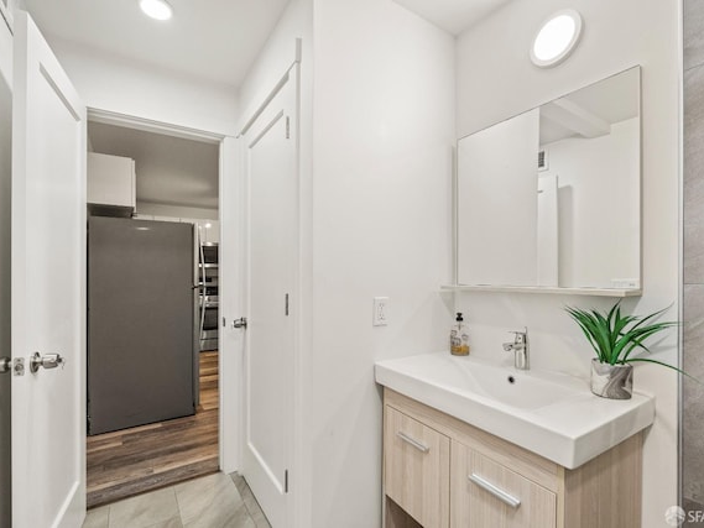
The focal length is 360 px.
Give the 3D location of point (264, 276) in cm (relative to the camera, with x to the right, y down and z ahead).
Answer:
(-46, 7, 189)

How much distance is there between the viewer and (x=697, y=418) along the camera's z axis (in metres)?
1.04

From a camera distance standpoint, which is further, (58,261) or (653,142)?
(58,261)

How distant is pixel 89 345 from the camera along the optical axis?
2.76 meters

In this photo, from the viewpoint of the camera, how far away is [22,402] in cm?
112

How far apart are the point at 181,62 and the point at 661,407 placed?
261 centimetres

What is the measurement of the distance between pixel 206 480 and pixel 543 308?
82.2 inches

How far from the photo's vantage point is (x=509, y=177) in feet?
5.03

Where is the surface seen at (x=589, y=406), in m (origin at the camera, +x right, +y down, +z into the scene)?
(0.68, 0.41, 1.04)

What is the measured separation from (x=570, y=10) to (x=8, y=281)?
2350 mm

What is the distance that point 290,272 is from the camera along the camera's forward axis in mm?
1543

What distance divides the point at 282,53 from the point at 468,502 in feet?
6.12

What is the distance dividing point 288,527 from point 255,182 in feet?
5.47

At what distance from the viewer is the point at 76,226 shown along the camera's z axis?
166cm

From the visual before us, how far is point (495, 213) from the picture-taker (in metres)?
1.58

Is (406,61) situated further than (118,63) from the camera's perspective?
No

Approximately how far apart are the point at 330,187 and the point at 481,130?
0.77 metres

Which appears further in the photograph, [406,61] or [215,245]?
[215,245]

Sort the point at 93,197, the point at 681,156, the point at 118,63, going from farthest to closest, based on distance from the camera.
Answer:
the point at 93,197, the point at 118,63, the point at 681,156

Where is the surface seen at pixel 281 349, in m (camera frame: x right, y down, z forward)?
(-0.32, 0.39, 1.66)

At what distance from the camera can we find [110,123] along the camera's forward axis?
6.61 ft

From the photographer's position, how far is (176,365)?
3053 millimetres

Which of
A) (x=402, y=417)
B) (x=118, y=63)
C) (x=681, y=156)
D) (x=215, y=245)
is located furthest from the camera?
(x=215, y=245)
